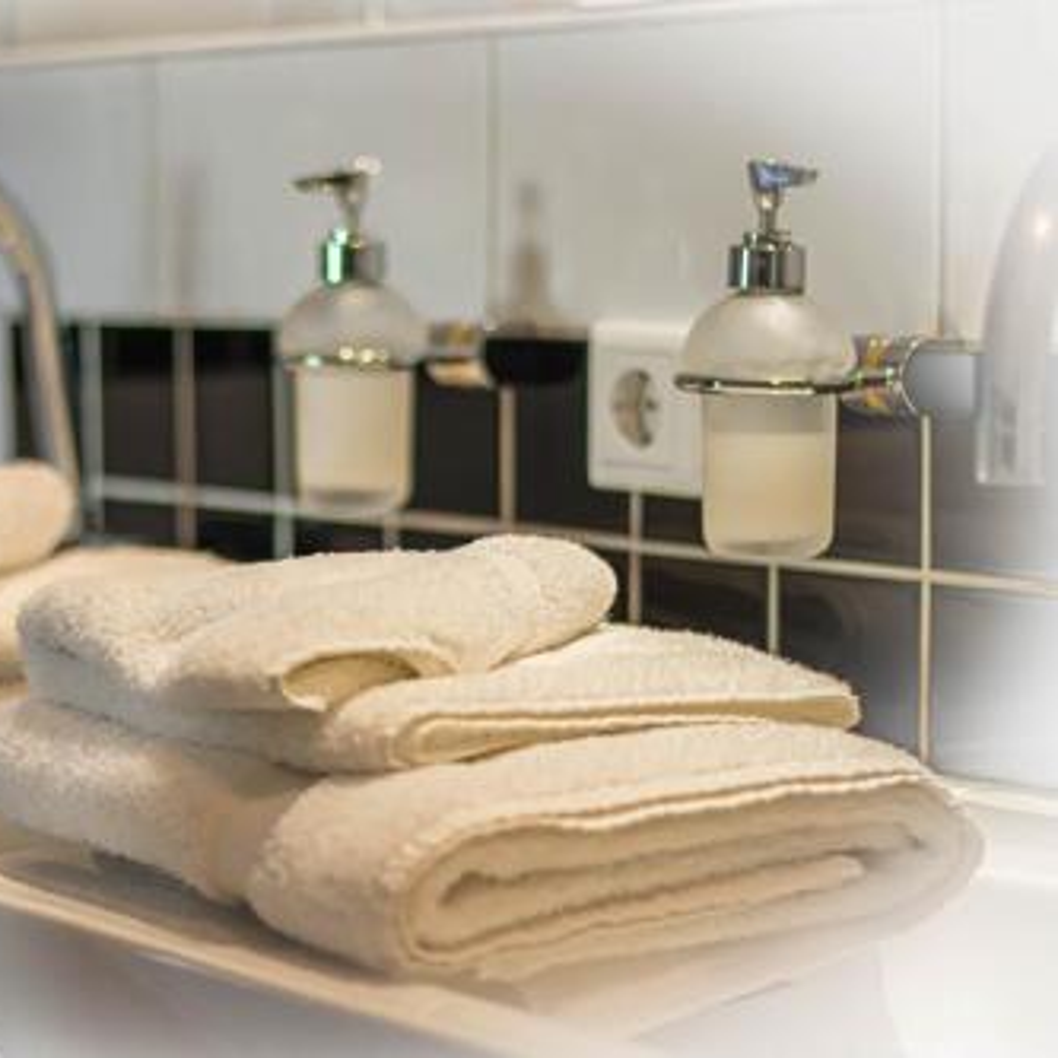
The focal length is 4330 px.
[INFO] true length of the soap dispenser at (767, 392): 17 centimetres.
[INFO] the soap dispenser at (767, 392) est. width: 7 centimetres.
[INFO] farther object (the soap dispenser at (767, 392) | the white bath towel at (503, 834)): The soap dispenser.
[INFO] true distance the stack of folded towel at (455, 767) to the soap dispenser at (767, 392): 31 centimetres.
